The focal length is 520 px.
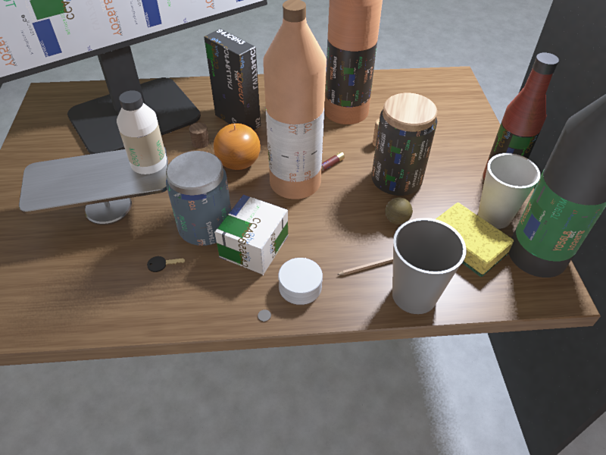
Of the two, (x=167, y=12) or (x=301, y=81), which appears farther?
(x=167, y=12)

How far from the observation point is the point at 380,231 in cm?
83.2

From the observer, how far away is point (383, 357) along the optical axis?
1.436 m

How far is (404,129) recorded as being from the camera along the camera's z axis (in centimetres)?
77.9

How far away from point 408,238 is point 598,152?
0.246m

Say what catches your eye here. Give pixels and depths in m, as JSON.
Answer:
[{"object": "cup", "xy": [424, 254], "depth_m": 0.736}, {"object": "jar", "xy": [198, 196], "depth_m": 0.729}, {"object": "monitor", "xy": [110, 38], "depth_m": 0.892}, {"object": "box", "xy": [233, 79], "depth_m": 0.912}]

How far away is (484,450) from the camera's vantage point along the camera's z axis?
127.5 cm

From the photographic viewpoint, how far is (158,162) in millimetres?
802

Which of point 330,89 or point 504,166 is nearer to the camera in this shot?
point 504,166

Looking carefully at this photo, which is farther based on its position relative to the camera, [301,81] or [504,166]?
[504,166]

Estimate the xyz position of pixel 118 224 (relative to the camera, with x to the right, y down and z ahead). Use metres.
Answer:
(-0.295, -0.005, 0.838)

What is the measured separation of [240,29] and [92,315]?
2.169 metres

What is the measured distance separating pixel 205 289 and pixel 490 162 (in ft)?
1.519

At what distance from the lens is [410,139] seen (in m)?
0.786

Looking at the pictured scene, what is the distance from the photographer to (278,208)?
78.0 centimetres

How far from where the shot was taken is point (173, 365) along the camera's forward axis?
1.416 m

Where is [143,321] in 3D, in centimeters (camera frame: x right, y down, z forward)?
(-21.9, 13.0, 72.1)

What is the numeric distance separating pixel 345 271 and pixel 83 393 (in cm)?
94.0
